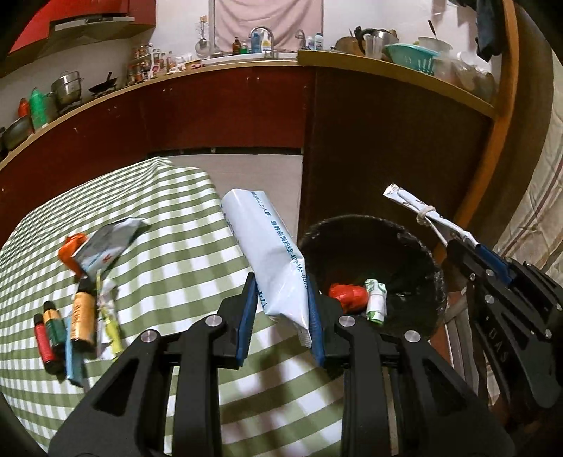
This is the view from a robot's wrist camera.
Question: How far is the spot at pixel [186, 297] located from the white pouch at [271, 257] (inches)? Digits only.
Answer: 3.7

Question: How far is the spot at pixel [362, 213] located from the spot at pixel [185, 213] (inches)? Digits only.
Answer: 21.7

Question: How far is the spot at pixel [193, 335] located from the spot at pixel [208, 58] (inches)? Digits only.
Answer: 90.9

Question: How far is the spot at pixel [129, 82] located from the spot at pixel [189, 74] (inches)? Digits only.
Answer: 34.9

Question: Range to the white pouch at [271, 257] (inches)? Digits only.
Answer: 4.6

